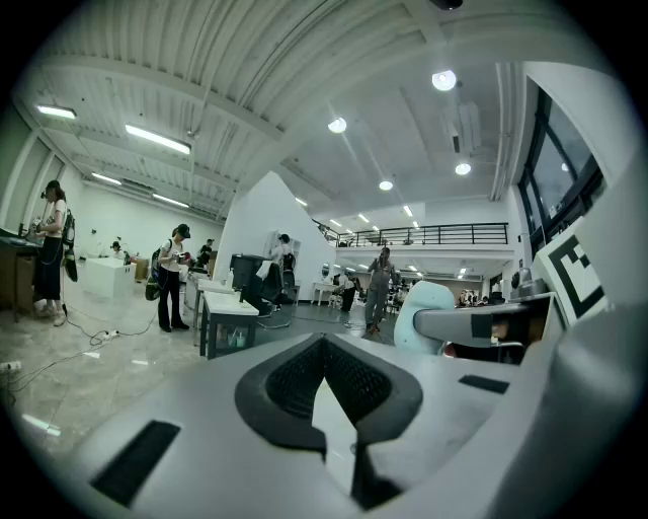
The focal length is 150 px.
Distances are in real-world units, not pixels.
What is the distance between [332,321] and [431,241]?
16.697ft

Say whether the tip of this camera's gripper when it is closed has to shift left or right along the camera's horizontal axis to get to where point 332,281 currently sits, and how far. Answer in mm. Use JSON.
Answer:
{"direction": "right", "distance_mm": 373}

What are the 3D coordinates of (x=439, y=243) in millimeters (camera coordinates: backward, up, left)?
(-4810, 527, -4336)

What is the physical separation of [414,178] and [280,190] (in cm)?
504.1

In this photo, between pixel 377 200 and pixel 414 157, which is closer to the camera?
pixel 414 157

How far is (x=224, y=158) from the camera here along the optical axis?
204.7 centimetres

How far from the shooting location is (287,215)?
3.964m

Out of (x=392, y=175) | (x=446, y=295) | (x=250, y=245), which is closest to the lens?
(x=446, y=295)

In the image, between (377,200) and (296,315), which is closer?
(296,315)

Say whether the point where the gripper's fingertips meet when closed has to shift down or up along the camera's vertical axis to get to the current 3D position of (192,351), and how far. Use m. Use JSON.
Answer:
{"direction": "down", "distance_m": 1.025}

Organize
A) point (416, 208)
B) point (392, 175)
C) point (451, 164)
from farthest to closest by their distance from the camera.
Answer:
point (416, 208)
point (392, 175)
point (451, 164)

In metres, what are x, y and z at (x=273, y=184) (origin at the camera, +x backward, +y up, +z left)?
(-3.606, 1.878, 1.242)

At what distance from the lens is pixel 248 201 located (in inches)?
119.55

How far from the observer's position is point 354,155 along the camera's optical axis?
4673mm

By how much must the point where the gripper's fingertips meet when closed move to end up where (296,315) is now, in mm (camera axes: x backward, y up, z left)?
(-2937, -1152, 553)

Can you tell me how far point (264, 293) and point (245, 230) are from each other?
159.6cm

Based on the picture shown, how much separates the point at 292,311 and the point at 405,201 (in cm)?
602.0

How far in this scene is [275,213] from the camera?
3680 mm

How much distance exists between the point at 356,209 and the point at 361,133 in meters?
3.774

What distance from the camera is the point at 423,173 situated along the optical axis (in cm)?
466.5

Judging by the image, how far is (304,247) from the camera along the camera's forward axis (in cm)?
450.7

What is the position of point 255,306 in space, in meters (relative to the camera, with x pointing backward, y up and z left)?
(-2.387, -0.818, 1.121)

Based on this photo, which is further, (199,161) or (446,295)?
(199,161)

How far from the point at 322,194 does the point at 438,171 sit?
5151 mm

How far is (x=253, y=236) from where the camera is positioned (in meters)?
3.223

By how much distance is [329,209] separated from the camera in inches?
316.71

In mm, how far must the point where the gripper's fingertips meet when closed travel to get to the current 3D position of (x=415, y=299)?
102
